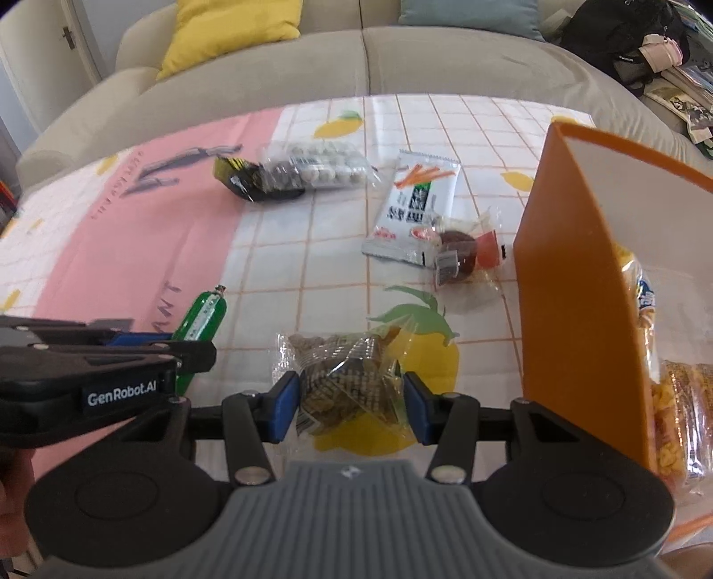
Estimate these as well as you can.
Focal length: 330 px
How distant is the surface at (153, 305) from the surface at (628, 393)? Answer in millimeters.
Around 315 millimeters, point to point.

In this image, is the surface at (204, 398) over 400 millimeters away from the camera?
No

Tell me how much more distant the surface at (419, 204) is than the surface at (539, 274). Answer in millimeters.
My estimate is 88 millimeters.

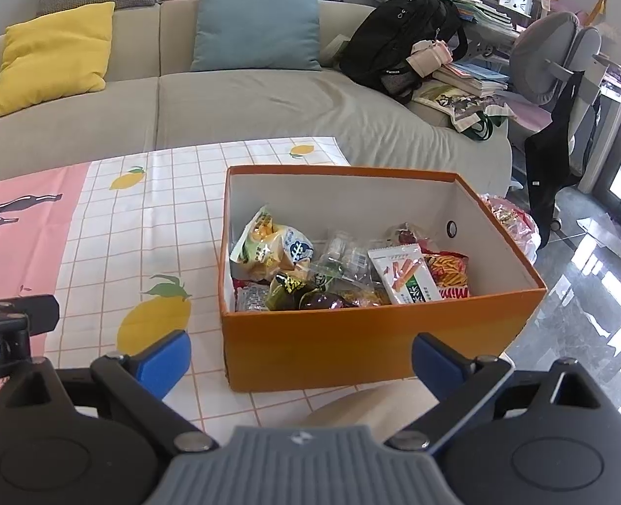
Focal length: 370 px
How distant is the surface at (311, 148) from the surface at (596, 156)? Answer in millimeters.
Around 1888 millimeters, point to point.

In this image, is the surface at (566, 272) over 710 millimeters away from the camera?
Yes

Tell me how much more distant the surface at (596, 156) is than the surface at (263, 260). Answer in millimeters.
My estimate is 1203 millimeters.

